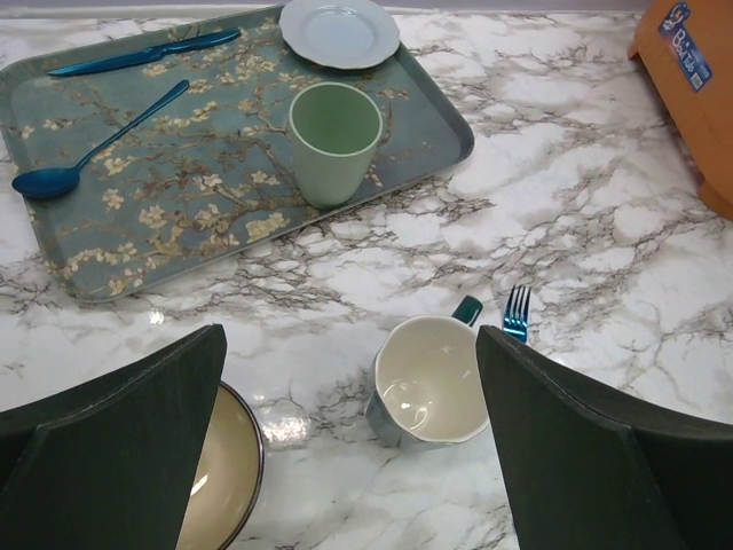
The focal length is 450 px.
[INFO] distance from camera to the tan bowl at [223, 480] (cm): 33.1
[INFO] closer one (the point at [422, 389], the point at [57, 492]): point at [57, 492]
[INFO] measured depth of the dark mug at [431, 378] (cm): 36.8
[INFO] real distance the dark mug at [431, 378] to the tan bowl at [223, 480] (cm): 17.7
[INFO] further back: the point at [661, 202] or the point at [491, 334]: point at [661, 202]
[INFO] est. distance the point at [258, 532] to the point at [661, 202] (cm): 55.6
